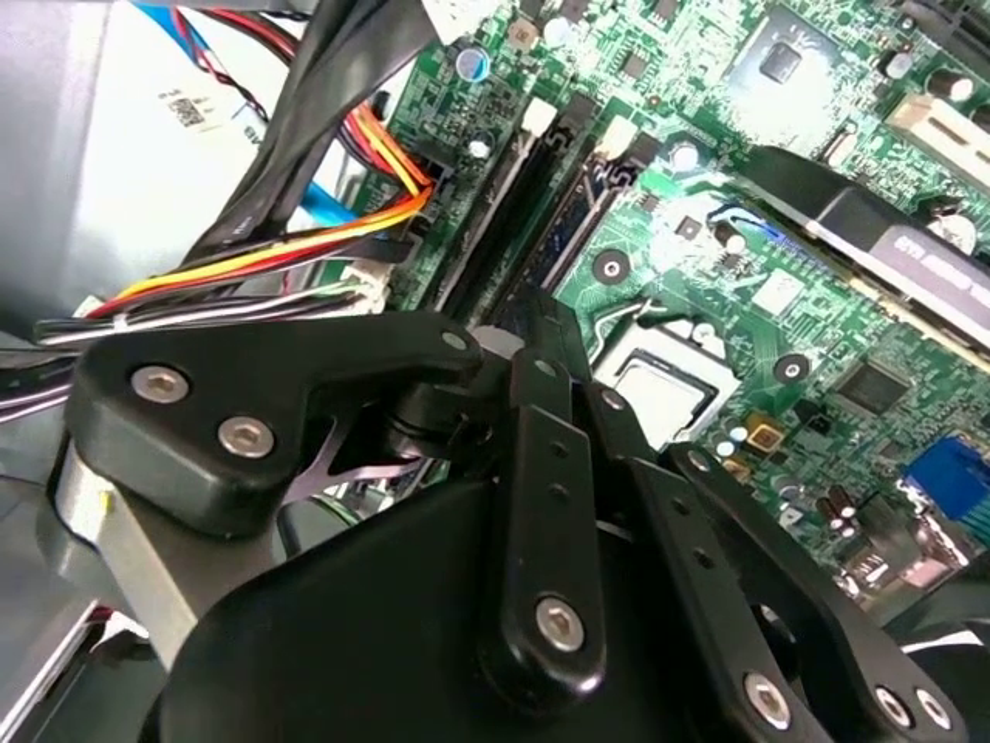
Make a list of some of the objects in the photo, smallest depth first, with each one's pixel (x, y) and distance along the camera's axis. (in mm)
black flat cable: [392, 37]; 107 mm
black flat cable: [290, 198]; 140 mm
yellow red cable bundle: [378, 144]; 140 mm
green motherboard: [836, 393]; 215 mm

